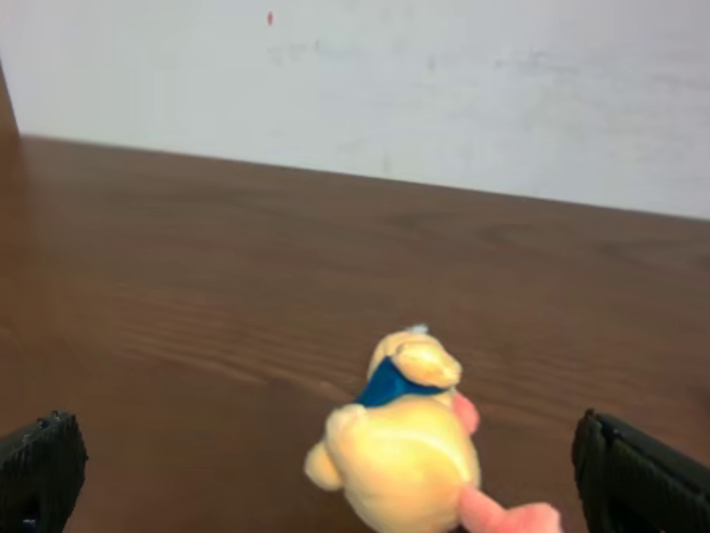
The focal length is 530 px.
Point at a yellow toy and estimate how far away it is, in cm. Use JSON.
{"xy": [395, 454], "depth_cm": 22.4}
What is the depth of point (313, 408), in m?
0.320
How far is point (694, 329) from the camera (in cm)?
40.1
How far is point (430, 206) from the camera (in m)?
0.553
